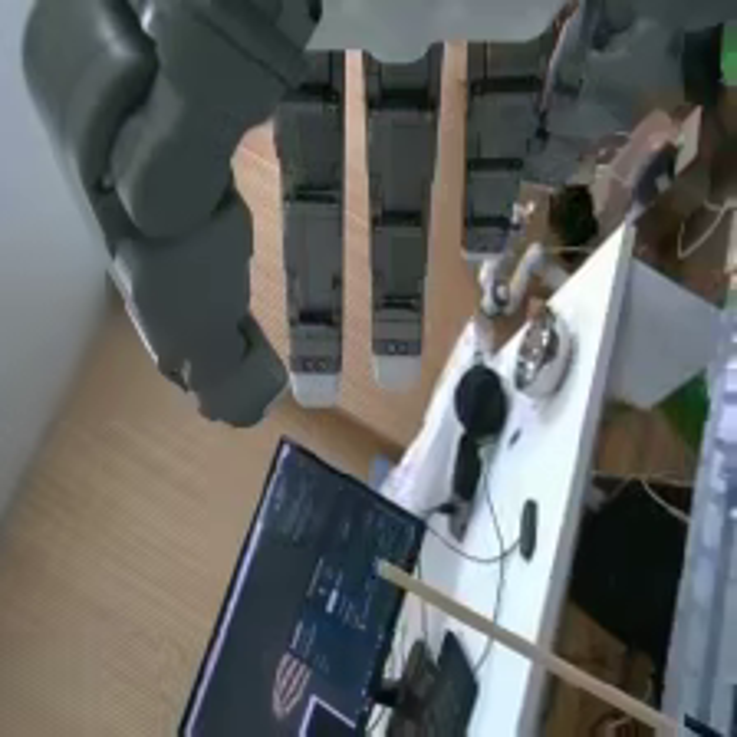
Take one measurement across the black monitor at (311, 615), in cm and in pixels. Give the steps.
Actual span ≈ 31.9 cm
Edge pixels: (232, 587), (390, 643)
Apparent span = sqrt((390 - 232)^2 + (643 - 587)^2) = 168 px
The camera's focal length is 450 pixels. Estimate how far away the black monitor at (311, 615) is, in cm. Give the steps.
Distance from the camera = focal length * actual span / apparent span = 450 * 31.9 / 168 = 85.4 cm
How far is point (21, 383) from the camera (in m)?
2.189
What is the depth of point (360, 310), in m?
2.667
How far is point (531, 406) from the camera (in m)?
0.782
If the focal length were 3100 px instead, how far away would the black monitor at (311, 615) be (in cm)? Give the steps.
Distance from the camera = focal length * actual span / apparent span = 3100 * 31.9 / 168 = 588.6 cm
